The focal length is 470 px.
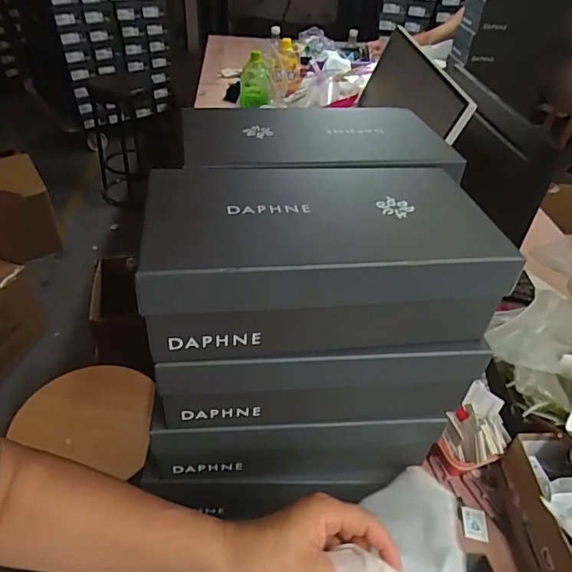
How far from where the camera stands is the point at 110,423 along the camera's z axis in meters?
0.912

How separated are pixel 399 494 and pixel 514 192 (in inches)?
26.97

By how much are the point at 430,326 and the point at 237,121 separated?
30.6 cm

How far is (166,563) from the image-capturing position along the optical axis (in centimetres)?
34.7

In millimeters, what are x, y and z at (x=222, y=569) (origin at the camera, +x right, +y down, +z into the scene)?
(-46, 206, 337)

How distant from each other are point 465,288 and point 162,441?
31.5 centimetres

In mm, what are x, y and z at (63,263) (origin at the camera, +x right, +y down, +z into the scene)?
(-949, -96, 1981)

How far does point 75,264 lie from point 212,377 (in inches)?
70.14

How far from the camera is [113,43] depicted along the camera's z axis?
2118 mm

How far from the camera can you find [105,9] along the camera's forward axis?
6.600 ft

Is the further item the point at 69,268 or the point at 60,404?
the point at 69,268

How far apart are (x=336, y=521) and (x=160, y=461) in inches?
8.30

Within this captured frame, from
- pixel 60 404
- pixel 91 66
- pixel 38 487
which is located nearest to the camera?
pixel 38 487

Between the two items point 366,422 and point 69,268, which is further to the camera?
point 69,268

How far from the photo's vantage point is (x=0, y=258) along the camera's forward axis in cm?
149.4

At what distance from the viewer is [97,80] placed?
1993 millimetres

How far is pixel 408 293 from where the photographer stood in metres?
0.373

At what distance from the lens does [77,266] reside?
6.444ft

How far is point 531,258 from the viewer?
2.754 feet

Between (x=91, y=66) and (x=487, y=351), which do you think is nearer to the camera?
(x=487, y=351)

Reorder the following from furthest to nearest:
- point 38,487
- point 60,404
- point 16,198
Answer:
1. point 16,198
2. point 60,404
3. point 38,487

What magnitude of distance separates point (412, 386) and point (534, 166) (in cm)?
66.2

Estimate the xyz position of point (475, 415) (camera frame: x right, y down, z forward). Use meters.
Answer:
(0.296, 0.203, 0.725)
